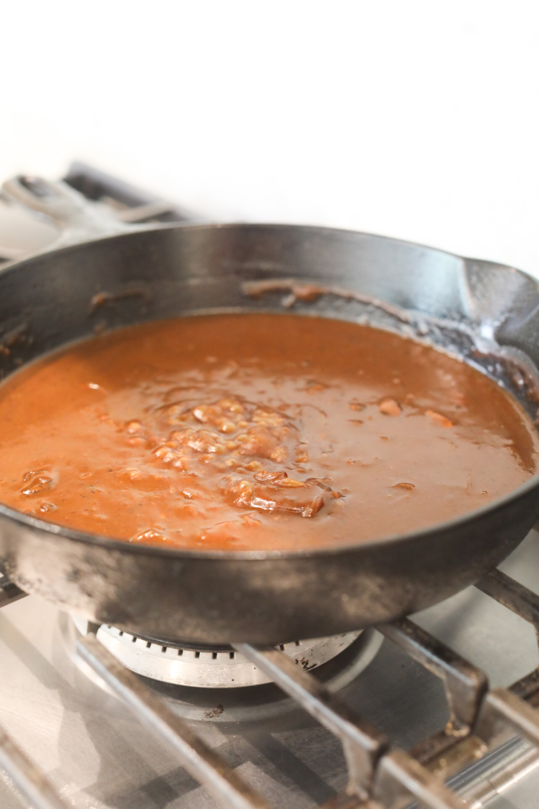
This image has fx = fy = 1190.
Need to know the nearer one: the point at (260,527) or the point at (321,418).
Answer:
The point at (260,527).
Would the stove burner located at (230,697) be farther from the viewpoint than the point at (310,578)?
Answer:
Yes.
Can you estimate how far the point at (310,578) is from the stove burner located at (230,697)?
Answer:
About 12.5cm.
